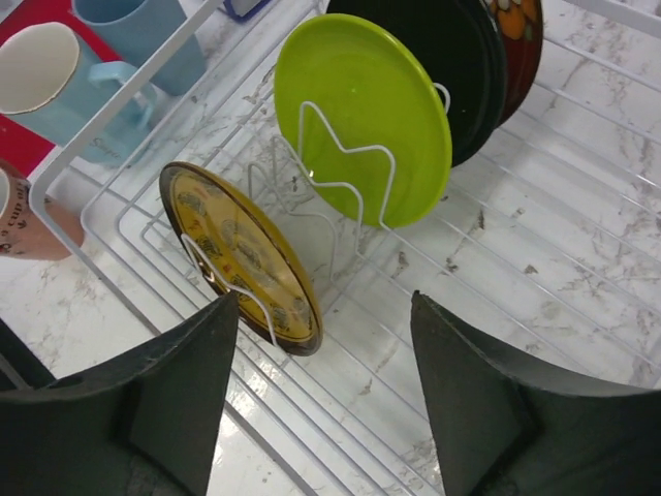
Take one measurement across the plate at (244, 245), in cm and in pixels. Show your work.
Physical size ~ 13.6 cm
Opposite edges: (166, 166), (322, 333)
Apparent size = sqrt((322 - 166)**2 + (333 - 166)**2) = 229 px
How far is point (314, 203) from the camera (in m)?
0.350
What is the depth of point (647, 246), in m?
0.289
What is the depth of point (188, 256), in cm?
32.7
